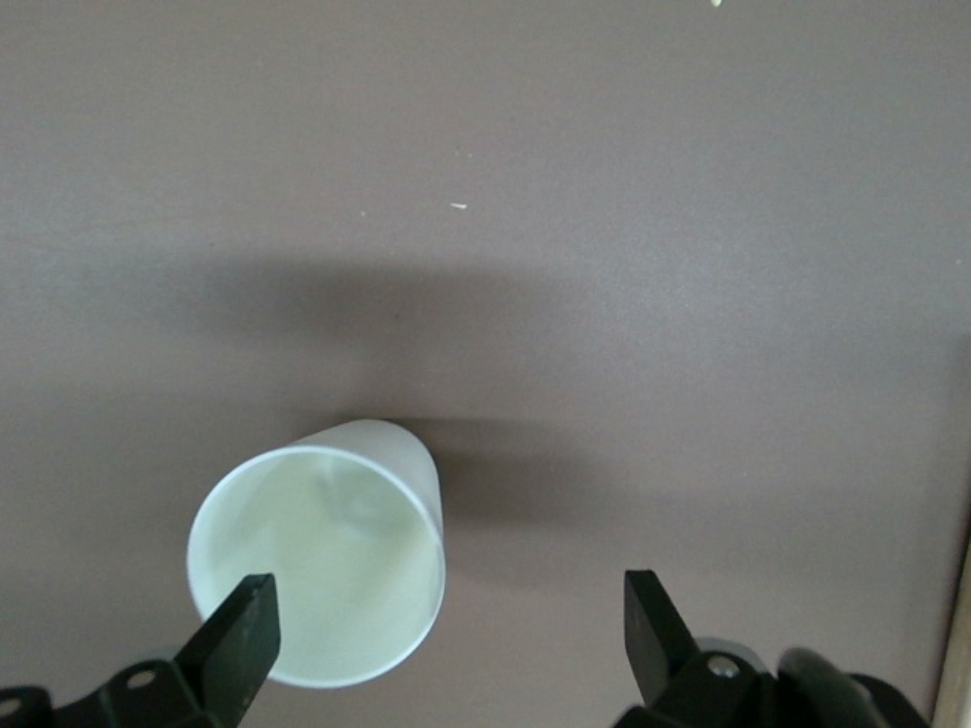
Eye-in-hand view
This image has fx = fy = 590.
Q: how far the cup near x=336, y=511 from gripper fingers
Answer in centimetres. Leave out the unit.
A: 10.6
